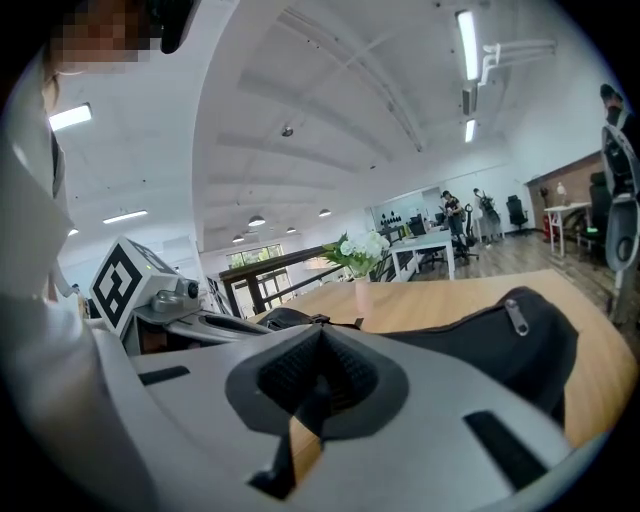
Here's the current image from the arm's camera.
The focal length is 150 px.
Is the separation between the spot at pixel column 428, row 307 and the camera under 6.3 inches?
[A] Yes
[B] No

B

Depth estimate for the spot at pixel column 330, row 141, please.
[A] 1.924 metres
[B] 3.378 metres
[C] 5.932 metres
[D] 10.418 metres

B

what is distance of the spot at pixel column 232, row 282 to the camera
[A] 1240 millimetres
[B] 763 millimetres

B

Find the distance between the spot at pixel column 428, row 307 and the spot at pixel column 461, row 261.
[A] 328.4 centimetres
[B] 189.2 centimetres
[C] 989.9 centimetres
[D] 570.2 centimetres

A

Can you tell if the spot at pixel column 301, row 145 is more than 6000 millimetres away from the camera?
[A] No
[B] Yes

A

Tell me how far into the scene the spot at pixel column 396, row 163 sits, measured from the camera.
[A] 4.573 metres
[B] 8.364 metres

A

